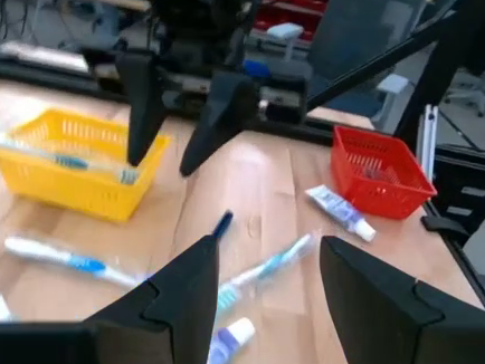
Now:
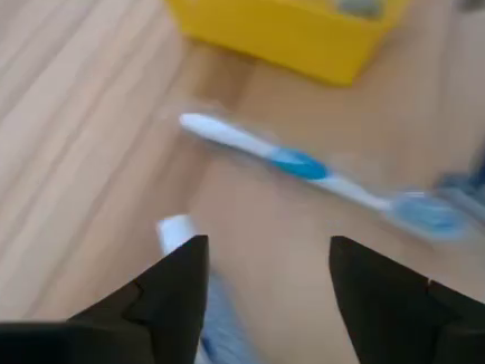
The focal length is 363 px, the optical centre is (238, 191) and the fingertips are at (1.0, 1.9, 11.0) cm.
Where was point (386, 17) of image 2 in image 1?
[140, 183]
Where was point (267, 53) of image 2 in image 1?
[71, 203]
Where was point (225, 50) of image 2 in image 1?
[42, 201]
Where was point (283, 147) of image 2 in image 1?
[77, 256]
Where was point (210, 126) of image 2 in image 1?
[27, 244]
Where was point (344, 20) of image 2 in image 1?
[116, 185]
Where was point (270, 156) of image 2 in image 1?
[67, 261]
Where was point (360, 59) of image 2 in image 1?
[128, 206]
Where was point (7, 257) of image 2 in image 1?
out of view
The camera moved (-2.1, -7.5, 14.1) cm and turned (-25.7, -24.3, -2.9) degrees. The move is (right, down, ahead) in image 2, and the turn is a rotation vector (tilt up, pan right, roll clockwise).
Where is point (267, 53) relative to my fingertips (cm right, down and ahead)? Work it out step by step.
Same point in image 1: (71, 203)
Lens distortion: small
With the camera's turn undone = (71, 203) rotated by (25.7, 24.3, 2.9) degrees = (235, 31)
Shift in x = 235 - 267 = -32 px
Pixels from centre = 235 - 238 = -3 px
Depth = (focal length * move right - pixels from centre * move ahead) / shift = (363 * (-2.1) - (-3) * 14.1) / (-32) = (-762.3 - (-42.3)) / (-32) = -720 / (-32) = 22.5 cm
Right of the camera = (x - centre x) * depth / focal length = (267 - 238) * 22.5 / 363 = 1.8 cm
Down from the camera = (y - centre y) * depth / focal length = (53 - 191) * 22.5 / 363 = -8.6 cm
Offset = (right, down, depth) - fingertips = (1.8, -8.6, 22.5) - (1.0, 1.9, 11.0) = (0.8, -10.5, 11.5) cm
Between the fingers? no
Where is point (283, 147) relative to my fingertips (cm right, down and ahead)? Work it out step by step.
Same point in image 1: (77, 256)
Lens distortion: small
With the camera's turn undone = (77, 256) rotated by (25.7, 24.3, 2.9) degrees = (242, 85)
Shift in y = 85 - 147 = -62 px
Pixels from centre = 85 - 191 = -106 px
Depth = (focal length * move down - pixels from centre * move ahead) / shift = (363 * (-7.5) - (-106) * 14.1) / (-62) = (-2722.5 - (-1494.6)) / (-62) = -1227.9 / (-62) = 19.8 cm
Right of the camera = (x - centre x) * depth / focal length = (283 - 238) * 19.8 / 363 = 2.5 cm
Down from the camera = (y - centre y) * depth / focal length = (147 - 191) * 19.8 / 363 = -2.4 cm
Offset = (right, down, depth) - fingertips = (2.5, -2.4, 19.8) - (1.0, 1.9, 11.0) = (1.5, -4.3, 8.8) cm
Between the fingers? no
